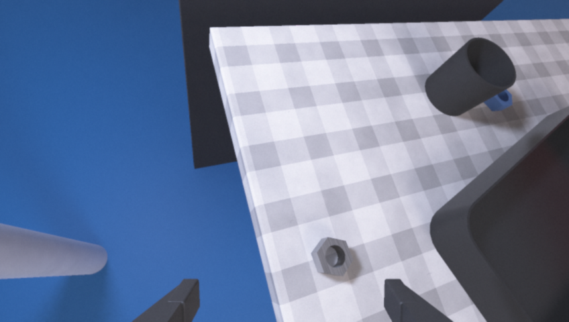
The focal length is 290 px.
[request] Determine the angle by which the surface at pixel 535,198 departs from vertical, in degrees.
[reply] 90°
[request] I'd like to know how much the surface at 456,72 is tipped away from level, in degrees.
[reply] 88°
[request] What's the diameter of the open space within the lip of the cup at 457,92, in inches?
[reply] 2.1 in
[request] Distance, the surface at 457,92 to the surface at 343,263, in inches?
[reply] 8.1 in
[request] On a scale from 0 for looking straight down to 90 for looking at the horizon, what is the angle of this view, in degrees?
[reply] 25°
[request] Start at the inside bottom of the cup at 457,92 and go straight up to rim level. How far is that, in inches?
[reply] 2.1 in
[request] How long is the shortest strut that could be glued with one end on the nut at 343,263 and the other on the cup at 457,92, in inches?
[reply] 7.5 in
